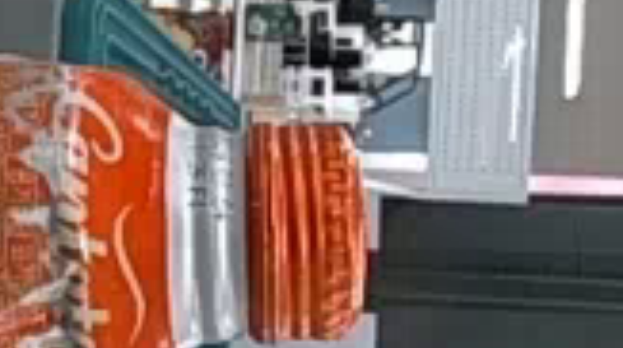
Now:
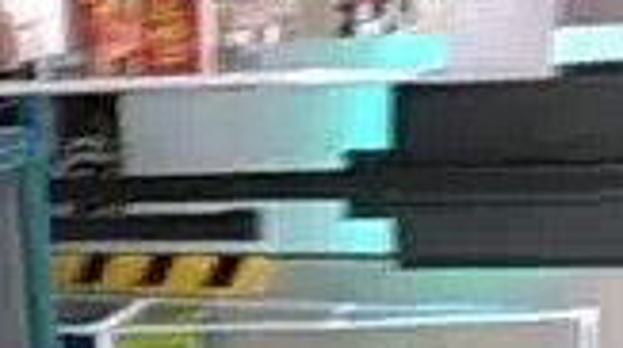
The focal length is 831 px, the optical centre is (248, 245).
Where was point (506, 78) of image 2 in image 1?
[486, 201]
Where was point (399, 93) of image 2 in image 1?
[387, 206]
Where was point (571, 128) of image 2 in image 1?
[543, 245]
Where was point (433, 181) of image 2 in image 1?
[423, 281]
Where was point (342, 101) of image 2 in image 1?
hidden
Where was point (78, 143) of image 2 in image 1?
hidden
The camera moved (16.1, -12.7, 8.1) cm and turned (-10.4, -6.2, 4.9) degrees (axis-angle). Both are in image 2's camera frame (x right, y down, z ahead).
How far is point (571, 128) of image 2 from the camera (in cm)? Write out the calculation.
Same point in image 1: (543, 245)
Lens distortion: small
Corrected for the turn = (543, 245) rotated by (10.4, 6.2, -4.9) degrees = (648, 58)
Shift in x = 648 - 571 = 77 px
Pixels from centre = 648 - 248 = 400 px
Depth = (focal length * move right - pixels from centre * move ahead) / shift = (831 * 16.1 - 400 * 8.1) / 77 = (13379.1 - 3240) / 77 = 10139.1 / 77 = 131.7 cm
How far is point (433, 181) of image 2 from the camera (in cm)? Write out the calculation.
Same point in image 1: (423, 281)
Lens distortion: small
Corrected for the turn = (423, 281) rotated by (10.4, 6.2, -4.9) degrees = (518, 108)
Shift in x = 518 - 433 = 85 px
Pixels from centre = 518 - 248 = 270 px
Depth = (focal length * move right - pixels from centre * move ahead) / shift = (831 * 16.1 - 270 * 8.1) / 85 = (13379.1 - 2187) / 85 = 11192.1 / 85 = 131.7 cm
